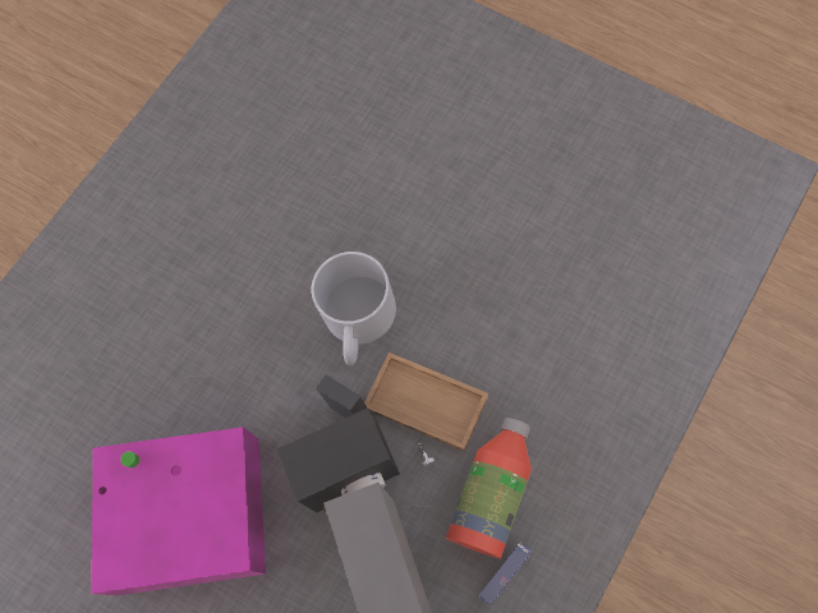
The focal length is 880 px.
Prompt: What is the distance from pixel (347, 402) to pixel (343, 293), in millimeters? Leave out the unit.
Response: 183

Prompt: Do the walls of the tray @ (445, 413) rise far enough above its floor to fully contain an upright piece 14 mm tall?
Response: No

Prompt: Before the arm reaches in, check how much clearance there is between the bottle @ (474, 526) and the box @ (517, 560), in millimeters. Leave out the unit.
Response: 5

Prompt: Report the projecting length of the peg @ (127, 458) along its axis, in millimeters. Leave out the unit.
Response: 12

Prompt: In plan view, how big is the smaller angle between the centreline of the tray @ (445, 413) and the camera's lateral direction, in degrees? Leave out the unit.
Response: 25

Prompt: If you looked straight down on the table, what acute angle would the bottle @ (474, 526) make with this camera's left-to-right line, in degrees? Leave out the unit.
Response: 68

